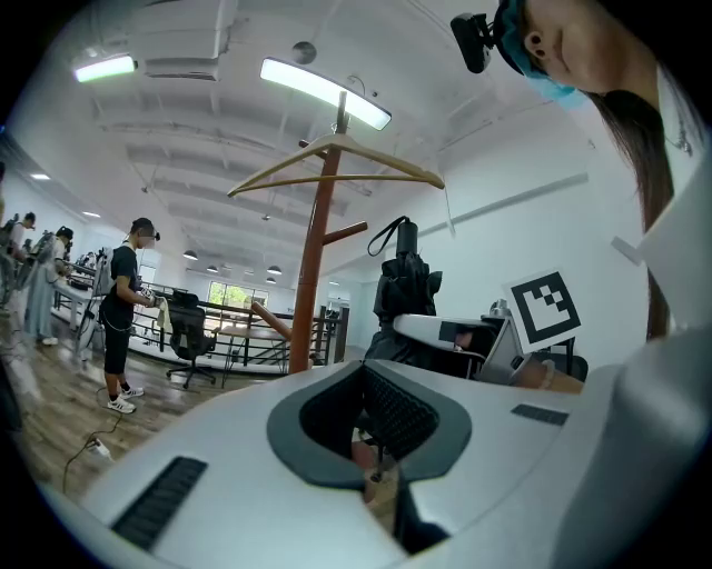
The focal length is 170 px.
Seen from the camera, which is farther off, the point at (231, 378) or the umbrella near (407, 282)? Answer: The point at (231, 378)
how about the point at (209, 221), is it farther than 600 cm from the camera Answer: No
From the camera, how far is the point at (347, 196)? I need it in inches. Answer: Roughly 130.3 in
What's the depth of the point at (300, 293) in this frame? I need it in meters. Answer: Roughly 0.263 m
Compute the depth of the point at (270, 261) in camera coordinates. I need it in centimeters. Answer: Roughly 484.9 cm
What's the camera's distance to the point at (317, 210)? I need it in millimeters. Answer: Roughly 294 mm
